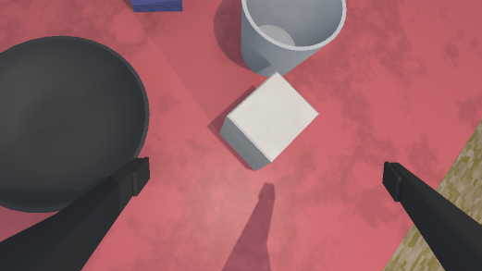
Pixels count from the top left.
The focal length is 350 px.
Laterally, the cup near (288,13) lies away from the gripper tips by 20 millimetres to the right.
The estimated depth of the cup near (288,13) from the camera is 336 millimetres.
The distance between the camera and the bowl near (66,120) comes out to 294 millimetres.
